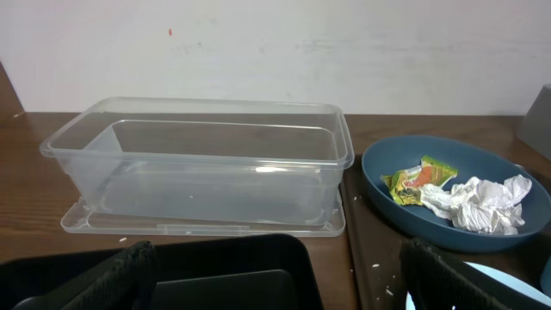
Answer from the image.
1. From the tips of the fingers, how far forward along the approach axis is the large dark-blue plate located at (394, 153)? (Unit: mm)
Around 302 mm.
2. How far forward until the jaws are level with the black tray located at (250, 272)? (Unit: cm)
Around 12.5 cm.
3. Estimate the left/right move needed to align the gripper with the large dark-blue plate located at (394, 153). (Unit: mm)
Right 173 mm.
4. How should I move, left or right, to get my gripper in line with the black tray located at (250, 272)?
Left.
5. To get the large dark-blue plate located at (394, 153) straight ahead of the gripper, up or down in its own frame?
Down.
